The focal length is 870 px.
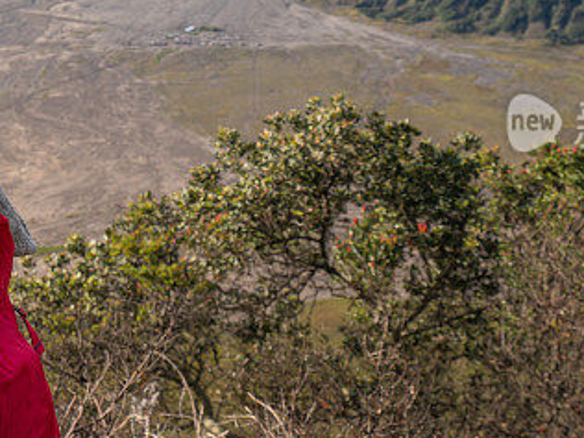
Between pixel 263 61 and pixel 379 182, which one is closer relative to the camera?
pixel 379 182

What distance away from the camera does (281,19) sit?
5031 cm

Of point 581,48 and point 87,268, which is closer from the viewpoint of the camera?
point 87,268

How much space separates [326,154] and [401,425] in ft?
12.4

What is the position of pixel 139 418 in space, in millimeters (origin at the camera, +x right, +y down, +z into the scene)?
(-726, 934, 4153)

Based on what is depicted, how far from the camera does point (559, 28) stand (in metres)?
49.8

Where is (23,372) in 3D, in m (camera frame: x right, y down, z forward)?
(-0.36, 0.21, 1.16)

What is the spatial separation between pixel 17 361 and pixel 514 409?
28.9 feet

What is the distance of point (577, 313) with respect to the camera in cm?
881

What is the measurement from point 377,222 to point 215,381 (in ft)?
8.86

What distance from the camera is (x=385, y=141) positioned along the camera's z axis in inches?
383

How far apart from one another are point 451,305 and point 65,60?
37.2 m

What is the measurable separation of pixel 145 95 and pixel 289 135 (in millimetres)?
30340

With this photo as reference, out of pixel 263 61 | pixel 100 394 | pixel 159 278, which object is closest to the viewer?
pixel 100 394

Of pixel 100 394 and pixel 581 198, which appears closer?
pixel 100 394

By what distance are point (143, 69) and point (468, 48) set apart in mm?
17580

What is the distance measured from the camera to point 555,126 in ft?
118

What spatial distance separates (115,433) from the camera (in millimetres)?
3894

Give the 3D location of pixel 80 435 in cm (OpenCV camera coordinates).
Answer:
(-96, 97, 393)

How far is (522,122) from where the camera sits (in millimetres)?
37384

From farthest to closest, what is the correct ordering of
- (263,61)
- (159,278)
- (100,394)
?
1. (263,61)
2. (159,278)
3. (100,394)

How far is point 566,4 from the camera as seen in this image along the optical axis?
169 feet

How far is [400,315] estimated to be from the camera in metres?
9.83
